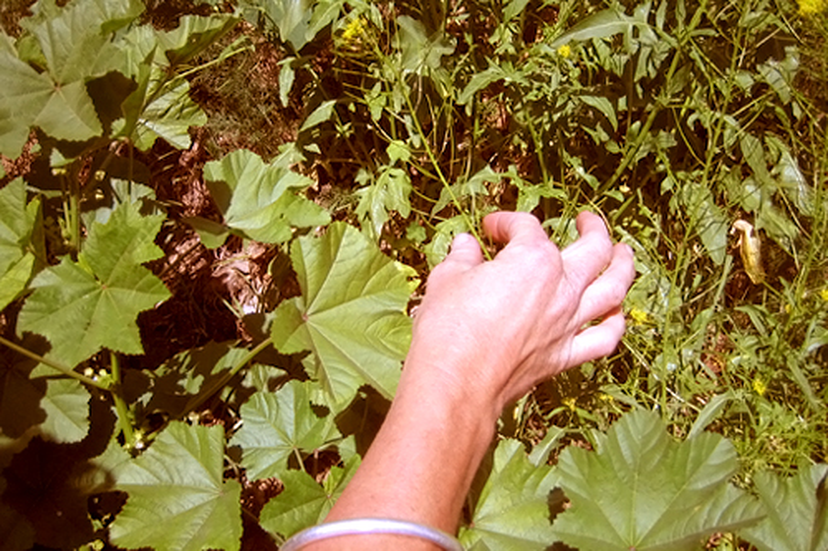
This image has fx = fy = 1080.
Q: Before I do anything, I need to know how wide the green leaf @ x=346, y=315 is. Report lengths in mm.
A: ~95mm.
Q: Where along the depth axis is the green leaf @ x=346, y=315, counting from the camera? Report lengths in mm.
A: ~573mm.
